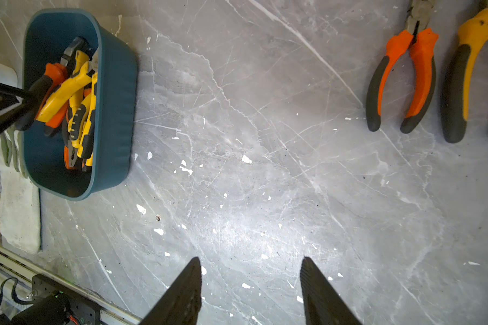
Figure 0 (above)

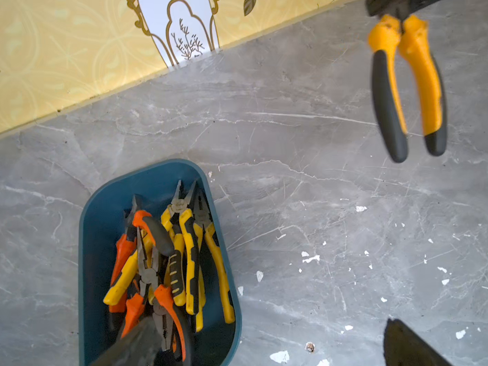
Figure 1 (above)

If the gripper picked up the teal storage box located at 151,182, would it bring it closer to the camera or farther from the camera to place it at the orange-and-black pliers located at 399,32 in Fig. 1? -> Closer.
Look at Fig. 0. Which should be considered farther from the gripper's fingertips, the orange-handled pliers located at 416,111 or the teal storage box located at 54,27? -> The teal storage box.
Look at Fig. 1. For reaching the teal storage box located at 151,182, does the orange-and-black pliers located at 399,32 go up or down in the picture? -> Down.
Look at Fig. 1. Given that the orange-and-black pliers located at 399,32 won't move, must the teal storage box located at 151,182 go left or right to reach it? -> Right.
